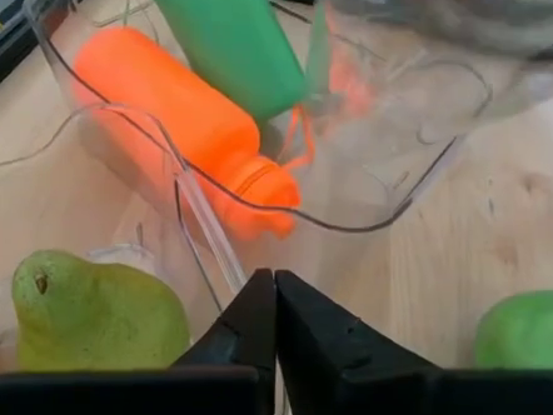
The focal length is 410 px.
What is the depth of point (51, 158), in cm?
31.4
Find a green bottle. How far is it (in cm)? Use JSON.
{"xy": [233, 40], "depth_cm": 26.8}
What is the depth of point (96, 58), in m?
0.275
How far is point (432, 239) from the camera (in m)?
0.295
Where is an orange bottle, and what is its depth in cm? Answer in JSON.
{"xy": [195, 126], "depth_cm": 24.4}
